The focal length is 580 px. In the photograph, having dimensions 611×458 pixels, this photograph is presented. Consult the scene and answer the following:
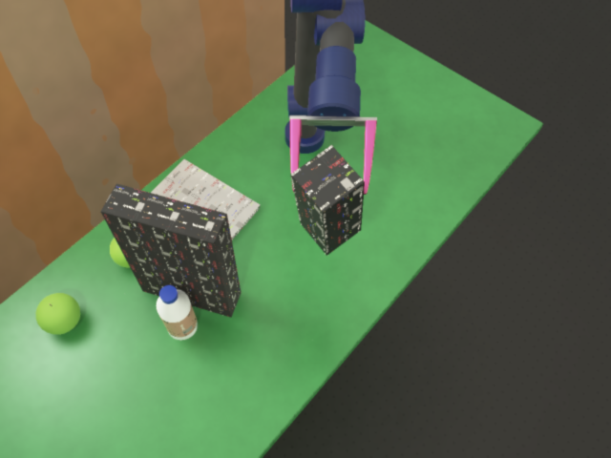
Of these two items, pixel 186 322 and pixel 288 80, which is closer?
pixel 186 322

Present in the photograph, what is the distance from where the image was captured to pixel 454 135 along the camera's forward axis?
1.392m

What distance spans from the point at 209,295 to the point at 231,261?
9.6 cm

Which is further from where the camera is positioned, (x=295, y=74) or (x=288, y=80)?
(x=288, y=80)

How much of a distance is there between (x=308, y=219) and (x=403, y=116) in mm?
664

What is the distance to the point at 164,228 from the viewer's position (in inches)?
35.23

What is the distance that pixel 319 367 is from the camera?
3.606 ft

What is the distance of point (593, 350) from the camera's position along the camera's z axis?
6.805ft

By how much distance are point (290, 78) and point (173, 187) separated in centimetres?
42.7

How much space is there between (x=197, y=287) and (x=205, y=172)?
1.118ft

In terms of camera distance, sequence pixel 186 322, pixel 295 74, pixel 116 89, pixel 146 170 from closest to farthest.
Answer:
pixel 186 322 → pixel 295 74 → pixel 116 89 → pixel 146 170

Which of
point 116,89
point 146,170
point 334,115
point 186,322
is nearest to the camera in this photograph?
point 334,115

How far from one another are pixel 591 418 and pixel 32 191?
1.857 metres

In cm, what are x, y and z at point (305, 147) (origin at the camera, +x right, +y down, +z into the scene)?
(-0.1, -18.6, 132.8)

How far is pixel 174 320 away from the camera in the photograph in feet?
3.387

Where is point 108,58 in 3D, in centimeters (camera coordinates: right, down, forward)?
(-46.2, -39.9, 136.6)

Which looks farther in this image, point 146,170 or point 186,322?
point 146,170

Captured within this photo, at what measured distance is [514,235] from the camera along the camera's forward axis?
2308mm

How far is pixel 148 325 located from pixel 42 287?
23.6 centimetres

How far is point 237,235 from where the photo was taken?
4.068 feet

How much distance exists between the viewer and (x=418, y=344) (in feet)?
6.792

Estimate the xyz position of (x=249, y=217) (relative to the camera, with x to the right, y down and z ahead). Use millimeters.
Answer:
(-120, -26, 1257)

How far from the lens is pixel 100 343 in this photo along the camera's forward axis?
43.85 inches
